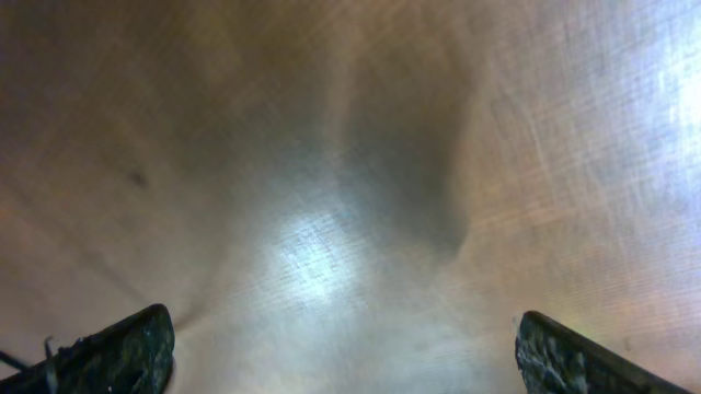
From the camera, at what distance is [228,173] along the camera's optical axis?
12.3 centimetres

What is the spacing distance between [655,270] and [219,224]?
147 mm

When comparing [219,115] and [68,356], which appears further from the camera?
[219,115]

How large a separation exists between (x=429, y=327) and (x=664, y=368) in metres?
0.084

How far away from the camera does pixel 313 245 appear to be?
13.4cm

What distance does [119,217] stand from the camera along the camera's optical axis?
153mm

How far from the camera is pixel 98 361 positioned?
6.7 centimetres

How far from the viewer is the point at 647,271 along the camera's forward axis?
0.348 feet

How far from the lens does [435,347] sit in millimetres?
154

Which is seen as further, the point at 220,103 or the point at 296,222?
the point at 296,222

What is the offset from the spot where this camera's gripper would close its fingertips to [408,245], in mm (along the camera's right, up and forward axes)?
(21, 18, 28)

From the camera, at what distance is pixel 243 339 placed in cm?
19.2

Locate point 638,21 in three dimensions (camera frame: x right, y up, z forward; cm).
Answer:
(5.9, 3.6, 7.1)

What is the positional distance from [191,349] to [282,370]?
0.060 m

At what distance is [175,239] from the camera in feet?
0.500

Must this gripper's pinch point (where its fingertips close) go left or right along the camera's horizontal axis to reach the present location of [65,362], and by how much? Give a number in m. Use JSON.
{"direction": "left", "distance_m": 0.049}

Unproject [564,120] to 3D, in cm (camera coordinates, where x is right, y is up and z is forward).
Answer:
(5.3, 1.8, 8.6)

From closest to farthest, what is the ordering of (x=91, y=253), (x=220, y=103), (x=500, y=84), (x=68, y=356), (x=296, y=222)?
(x=68, y=356) < (x=500, y=84) < (x=220, y=103) < (x=296, y=222) < (x=91, y=253)

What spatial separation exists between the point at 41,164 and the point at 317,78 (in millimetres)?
129

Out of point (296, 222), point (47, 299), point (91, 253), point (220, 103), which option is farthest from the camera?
point (47, 299)

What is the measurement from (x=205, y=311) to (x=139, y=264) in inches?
1.58

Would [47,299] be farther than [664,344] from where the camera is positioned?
Yes

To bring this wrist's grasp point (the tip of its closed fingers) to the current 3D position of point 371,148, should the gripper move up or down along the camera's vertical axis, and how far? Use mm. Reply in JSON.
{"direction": "up", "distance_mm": 49}

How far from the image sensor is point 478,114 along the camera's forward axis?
9.0cm

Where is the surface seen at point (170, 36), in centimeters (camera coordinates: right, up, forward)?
(-4.9, 4.4, 9.8)

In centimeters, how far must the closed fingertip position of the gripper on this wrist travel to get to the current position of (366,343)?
7.8

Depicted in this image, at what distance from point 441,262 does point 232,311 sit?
11.0 cm
